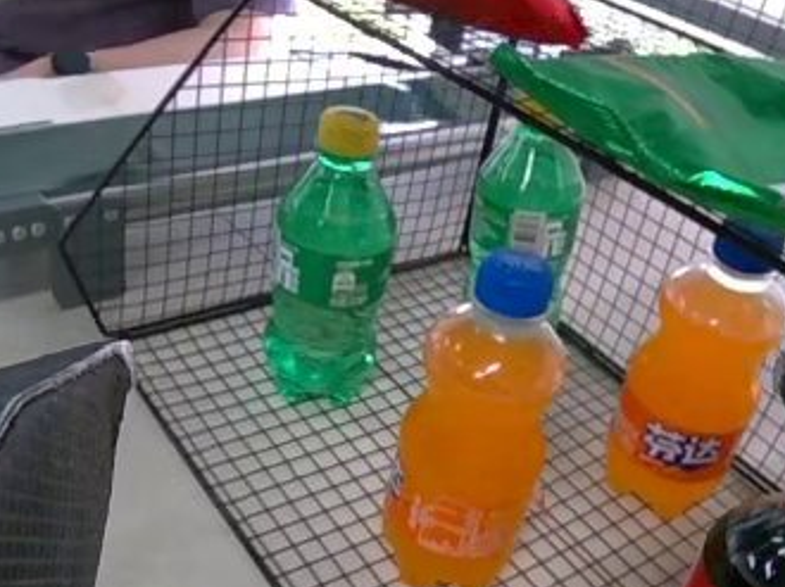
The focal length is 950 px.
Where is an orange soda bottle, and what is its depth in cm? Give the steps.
Location: (472, 450)
Opposite edges: (413, 406), (543, 437)
Size in pixels = √((543 − 413)² + (437 − 406)²) = 134 px
Physical size ≈ 5.2 cm
Depth = focal length × physical size / size in pixels = 950 × 5.2 / 134 = 36.9 cm
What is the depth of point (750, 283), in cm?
39.2
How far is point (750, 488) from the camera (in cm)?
48.0
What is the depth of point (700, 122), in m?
0.288
